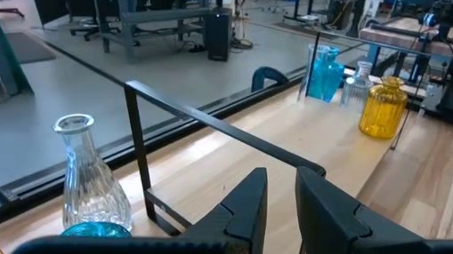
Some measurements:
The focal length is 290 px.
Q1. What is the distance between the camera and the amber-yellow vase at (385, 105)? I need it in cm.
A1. 45 cm

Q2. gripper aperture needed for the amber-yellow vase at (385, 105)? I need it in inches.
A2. 2 in

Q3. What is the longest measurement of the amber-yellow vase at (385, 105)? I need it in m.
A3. 0.10 m

